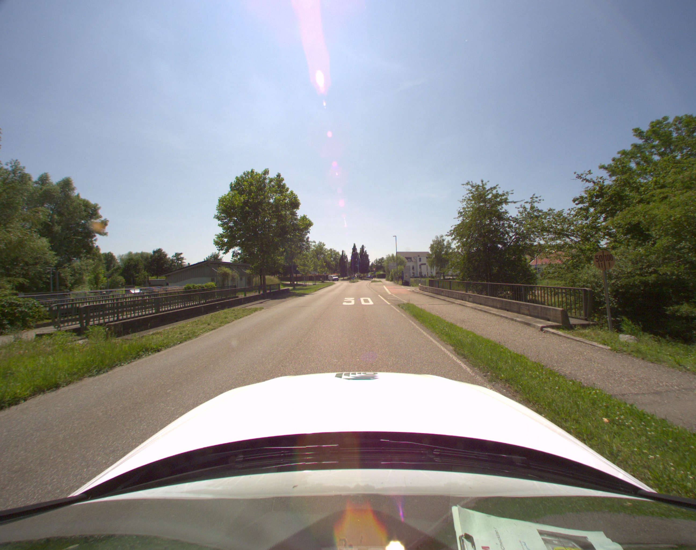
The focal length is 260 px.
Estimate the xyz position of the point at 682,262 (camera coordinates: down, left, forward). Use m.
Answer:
(-0.26, -7.67, 6.06)

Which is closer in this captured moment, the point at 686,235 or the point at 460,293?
the point at 686,235

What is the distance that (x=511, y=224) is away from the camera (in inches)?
789

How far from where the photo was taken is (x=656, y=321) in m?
7.05

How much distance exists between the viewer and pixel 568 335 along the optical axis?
247 inches

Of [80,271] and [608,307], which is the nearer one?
[608,307]

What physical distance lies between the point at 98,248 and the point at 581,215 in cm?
5016

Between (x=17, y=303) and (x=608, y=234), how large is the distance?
25.2 meters

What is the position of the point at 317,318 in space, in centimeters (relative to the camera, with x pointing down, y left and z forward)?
(154, 120, 891)

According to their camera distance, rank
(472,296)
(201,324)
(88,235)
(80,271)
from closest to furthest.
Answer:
(201,324) < (472,296) < (80,271) < (88,235)

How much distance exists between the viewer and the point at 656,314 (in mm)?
6904

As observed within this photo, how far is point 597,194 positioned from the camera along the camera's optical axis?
339 inches

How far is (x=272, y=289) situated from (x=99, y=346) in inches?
706

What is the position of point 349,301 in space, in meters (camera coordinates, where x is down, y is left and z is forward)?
(1.58, 0.20, 14.82)

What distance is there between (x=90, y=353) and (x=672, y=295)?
13.2 m

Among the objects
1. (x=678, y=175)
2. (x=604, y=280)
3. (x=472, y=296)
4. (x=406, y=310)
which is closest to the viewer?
(x=678, y=175)

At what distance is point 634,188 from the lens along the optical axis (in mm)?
8241

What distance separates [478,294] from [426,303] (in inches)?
112

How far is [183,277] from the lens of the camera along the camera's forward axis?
31041mm

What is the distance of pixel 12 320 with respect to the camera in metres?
11.6

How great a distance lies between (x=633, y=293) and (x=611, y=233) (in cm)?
387

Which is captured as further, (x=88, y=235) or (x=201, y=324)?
(x=88, y=235)

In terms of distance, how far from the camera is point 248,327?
8204mm
